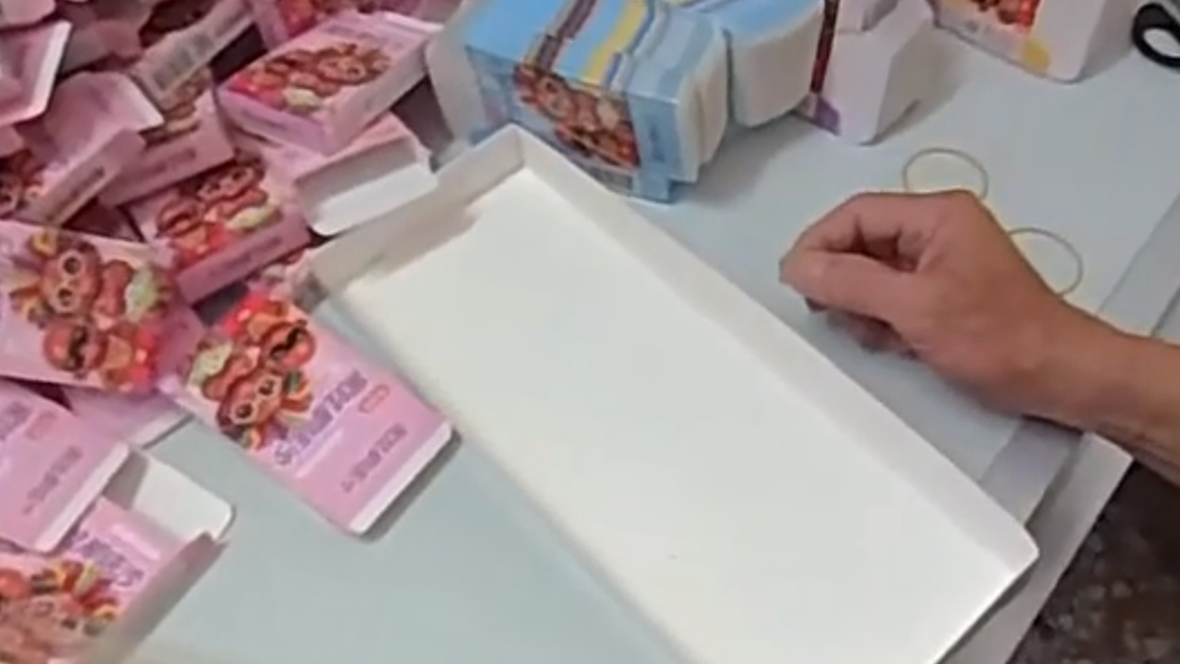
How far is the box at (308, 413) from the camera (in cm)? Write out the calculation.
Endpoints: (206, 328), (410, 488)
True span ≈ 11.5 cm
Span in pixels = √((410 - 206)² + (488 - 328)²) = 259 px
Focal length ≈ 1270 px
Depth = focal length × true span / span in pixels = 1270 × 11.5 / 259 = 56.4 cm
